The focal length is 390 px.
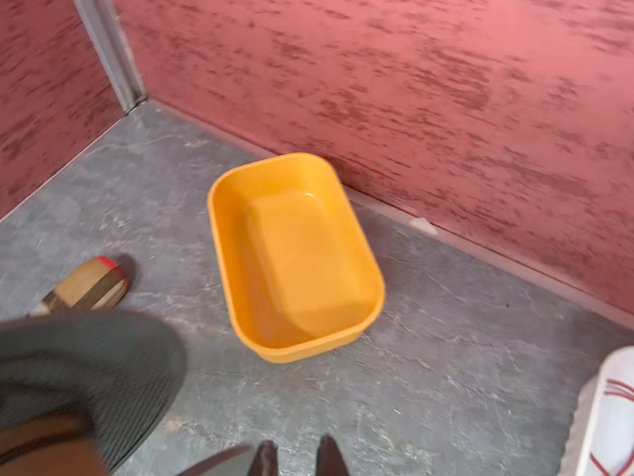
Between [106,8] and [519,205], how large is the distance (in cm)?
64.8

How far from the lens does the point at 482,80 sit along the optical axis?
0.383 m

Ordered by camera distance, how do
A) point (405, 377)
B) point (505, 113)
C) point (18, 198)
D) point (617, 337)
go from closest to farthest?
point (505, 113)
point (405, 377)
point (617, 337)
point (18, 198)

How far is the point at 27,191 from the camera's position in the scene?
2.055 feet

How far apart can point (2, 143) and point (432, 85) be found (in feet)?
2.004

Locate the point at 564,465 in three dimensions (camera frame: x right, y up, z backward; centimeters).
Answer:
(22.2, -19.3, -37.1)

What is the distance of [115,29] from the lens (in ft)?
2.041

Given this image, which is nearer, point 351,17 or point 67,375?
point 67,375

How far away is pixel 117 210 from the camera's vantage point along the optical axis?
555 mm

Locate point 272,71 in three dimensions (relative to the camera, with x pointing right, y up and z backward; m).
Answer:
(-0.061, 0.206, -0.517)

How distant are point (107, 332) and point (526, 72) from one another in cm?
37.8

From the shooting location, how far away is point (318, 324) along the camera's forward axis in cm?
46.0

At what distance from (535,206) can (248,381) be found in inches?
14.40

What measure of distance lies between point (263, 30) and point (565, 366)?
495 millimetres

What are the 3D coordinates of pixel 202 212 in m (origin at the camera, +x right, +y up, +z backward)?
(-0.165, 0.034, -0.552)

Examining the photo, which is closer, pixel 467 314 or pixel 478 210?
pixel 467 314

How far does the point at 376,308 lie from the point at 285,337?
4.49 inches

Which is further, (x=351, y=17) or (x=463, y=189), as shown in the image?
(x=463, y=189)

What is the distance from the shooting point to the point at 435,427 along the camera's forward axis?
40.6 centimetres

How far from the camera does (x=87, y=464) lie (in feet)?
0.498

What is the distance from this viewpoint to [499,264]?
51.1 centimetres

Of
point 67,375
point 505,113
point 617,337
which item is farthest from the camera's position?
point 617,337

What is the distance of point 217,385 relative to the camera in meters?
0.423
